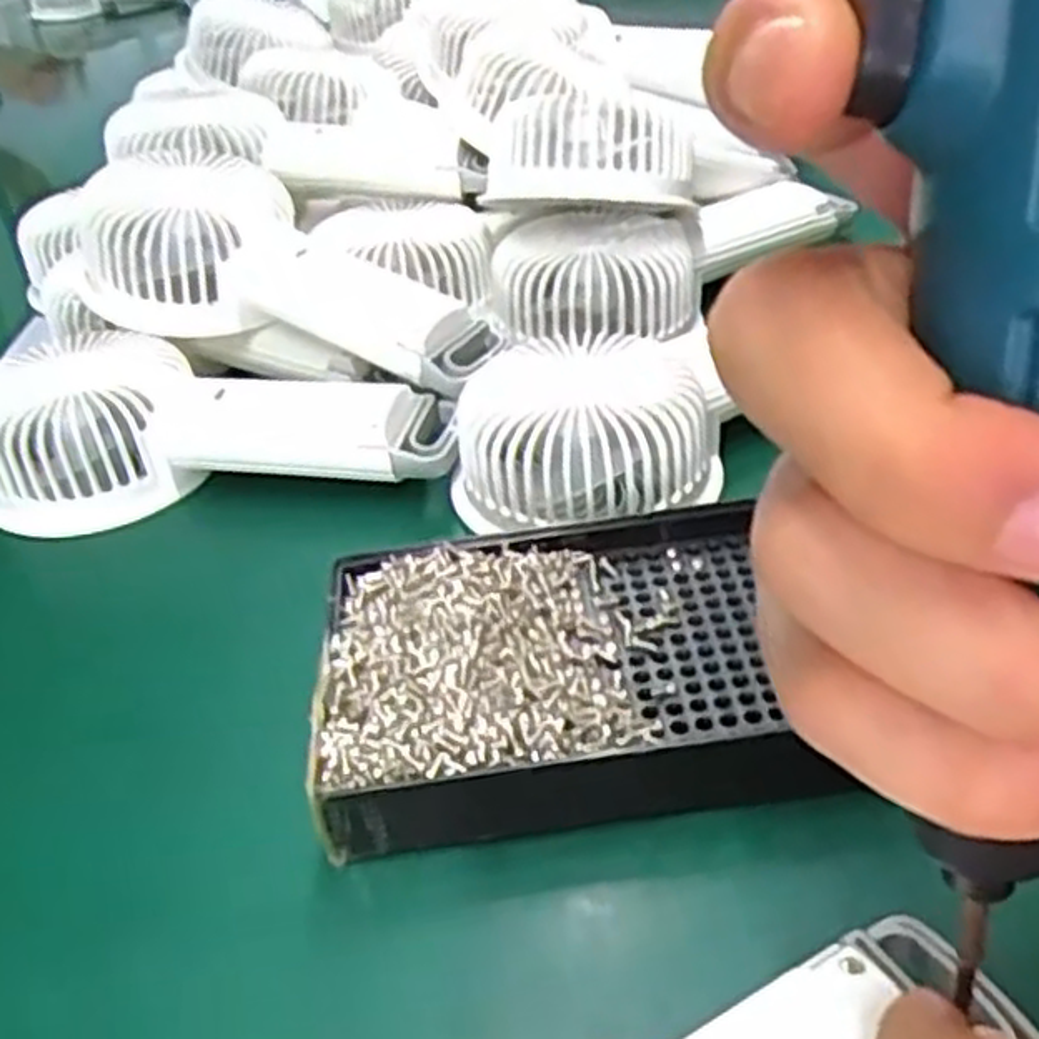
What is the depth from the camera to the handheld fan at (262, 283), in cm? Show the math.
Edges: (75, 231), (491, 321)
Real size across the line of sight ≈ 16.6 cm
Size in the image = √((491 - 75)² + (321 - 231)²) = 426 px
Focal length ≈ 1090 px
Distance from the camera = focal length × real size / size in the image = 1090 × 16.6 / 426 = 42.5 cm
